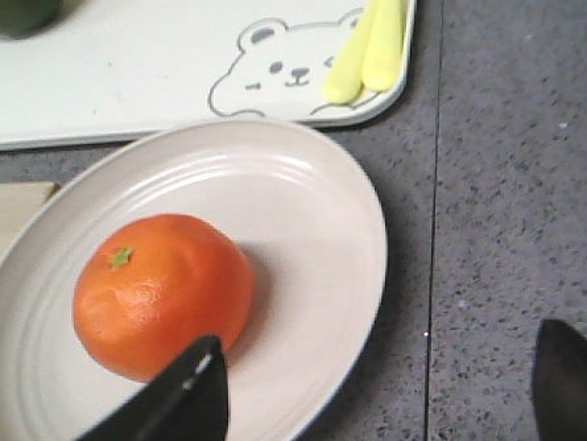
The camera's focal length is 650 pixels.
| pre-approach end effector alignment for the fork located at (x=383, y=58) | Left by 0.0 centimetres / up by 1.5 centimetres. |
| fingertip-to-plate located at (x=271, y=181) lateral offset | Left by 5.9 centimetres. |
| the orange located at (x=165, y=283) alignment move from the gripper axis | Left by 8.4 centimetres / down by 4.7 centimetres. |
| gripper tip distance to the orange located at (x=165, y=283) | 15.8 centimetres. |
